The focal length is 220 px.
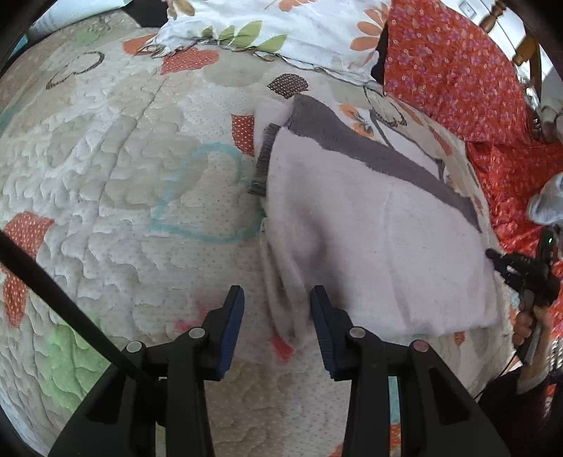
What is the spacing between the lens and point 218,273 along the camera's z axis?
0.432 ft

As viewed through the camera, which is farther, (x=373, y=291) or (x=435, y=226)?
(x=435, y=226)

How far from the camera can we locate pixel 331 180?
0.498 ft

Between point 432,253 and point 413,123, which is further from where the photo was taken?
point 413,123

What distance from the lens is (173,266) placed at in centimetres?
12.3

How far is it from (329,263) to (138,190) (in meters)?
0.14

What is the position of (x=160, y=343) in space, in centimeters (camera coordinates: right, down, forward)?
(-6.8, 6.2, 9.9)

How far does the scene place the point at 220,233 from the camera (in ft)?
0.47

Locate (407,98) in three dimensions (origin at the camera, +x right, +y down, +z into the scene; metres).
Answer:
(0.347, -0.368, 0.419)

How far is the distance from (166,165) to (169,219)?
0.164 ft

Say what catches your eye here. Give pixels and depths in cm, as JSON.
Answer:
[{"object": "pale pink sweater", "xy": [369, 239], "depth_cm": 14.2}]

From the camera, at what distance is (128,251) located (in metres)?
0.12

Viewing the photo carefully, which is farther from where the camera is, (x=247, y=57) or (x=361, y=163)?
(x=247, y=57)

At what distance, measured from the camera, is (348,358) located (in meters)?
0.07

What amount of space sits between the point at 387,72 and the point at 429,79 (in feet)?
0.40

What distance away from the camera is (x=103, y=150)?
0.13 metres

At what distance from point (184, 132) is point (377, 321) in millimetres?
214

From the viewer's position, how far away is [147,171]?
14.2 cm
